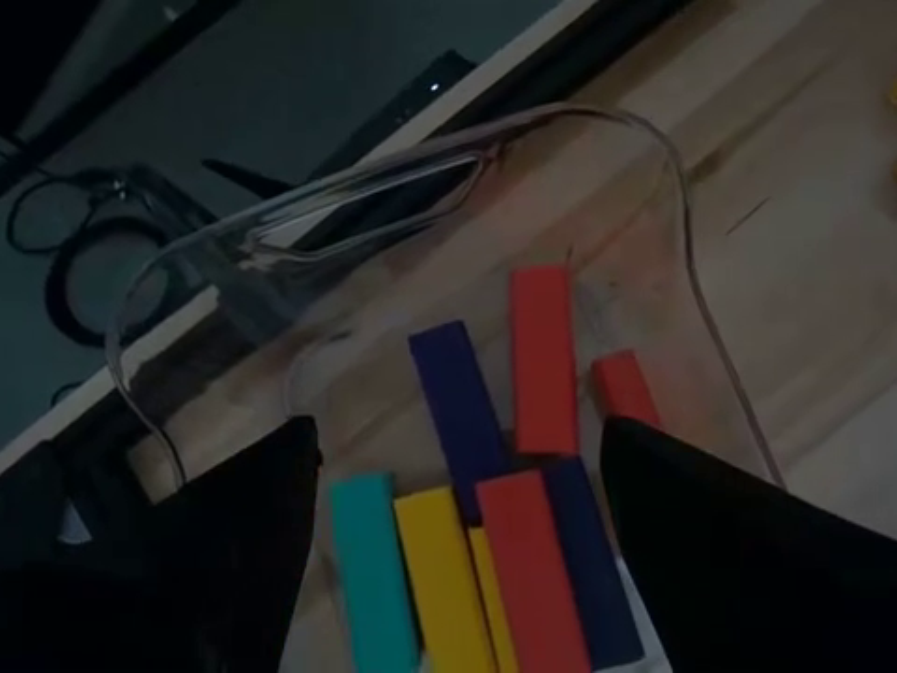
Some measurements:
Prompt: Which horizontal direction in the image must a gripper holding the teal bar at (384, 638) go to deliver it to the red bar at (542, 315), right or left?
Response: Right.

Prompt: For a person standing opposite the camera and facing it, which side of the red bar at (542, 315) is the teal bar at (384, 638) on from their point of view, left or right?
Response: Right.

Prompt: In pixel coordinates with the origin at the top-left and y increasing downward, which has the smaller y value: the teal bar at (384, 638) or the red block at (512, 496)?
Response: The red block.

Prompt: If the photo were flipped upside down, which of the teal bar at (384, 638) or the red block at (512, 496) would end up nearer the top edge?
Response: The teal bar.

